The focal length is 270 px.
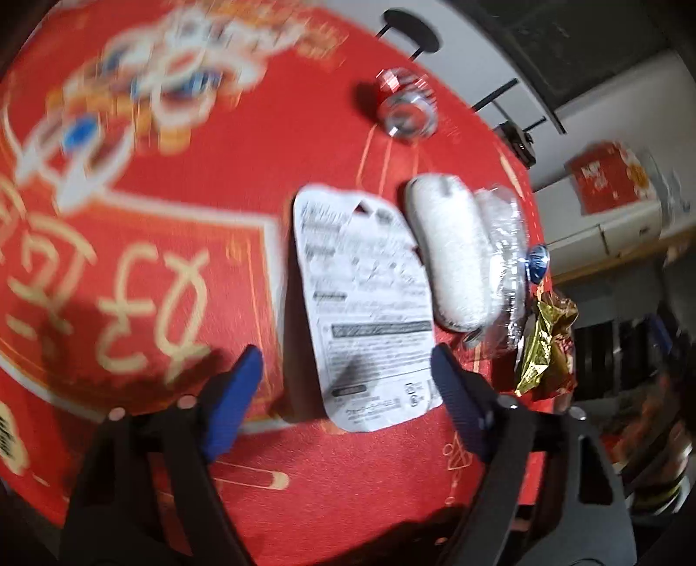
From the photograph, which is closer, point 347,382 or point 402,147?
point 347,382

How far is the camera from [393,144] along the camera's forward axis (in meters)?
0.25

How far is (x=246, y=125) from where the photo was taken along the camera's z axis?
16.7cm

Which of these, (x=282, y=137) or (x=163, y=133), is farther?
(x=282, y=137)

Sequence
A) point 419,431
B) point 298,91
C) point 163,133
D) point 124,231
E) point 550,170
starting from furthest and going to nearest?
point 550,170 → point 298,91 → point 419,431 → point 163,133 → point 124,231

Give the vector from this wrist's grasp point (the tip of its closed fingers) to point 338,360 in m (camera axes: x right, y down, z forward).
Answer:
(-0.005, 0.008, 0.008)

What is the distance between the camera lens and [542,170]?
1.45 metres

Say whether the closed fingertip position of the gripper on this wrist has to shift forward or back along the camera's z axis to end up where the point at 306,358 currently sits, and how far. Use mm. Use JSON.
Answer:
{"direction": "forward", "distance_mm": 19}

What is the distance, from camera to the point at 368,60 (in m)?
0.29

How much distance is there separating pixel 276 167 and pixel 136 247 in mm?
108

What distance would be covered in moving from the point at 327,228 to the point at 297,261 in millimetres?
30

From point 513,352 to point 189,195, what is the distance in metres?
0.36

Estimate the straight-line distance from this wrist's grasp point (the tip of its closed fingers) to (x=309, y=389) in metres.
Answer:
0.04

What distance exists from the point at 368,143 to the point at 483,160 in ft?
0.89

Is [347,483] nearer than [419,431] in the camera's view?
Yes

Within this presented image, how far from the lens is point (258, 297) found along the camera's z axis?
0.14 meters

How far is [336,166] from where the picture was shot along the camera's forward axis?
0.658ft

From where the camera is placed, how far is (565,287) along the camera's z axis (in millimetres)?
1718

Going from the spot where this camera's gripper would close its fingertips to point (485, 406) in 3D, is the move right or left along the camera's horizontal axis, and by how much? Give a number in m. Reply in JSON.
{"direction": "right", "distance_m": 0.043}

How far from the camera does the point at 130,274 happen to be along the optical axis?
0.353 feet

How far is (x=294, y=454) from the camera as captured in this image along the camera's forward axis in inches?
5.08

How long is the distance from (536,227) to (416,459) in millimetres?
512

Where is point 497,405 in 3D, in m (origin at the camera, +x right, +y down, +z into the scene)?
(0.047, 0.040, 0.068)

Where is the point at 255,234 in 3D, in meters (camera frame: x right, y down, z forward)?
(-0.055, -0.027, 0.153)

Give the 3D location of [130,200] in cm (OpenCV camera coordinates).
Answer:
(-12.8, -4.6, 11.4)

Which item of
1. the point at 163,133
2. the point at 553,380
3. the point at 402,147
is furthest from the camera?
the point at 553,380

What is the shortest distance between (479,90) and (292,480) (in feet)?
5.40
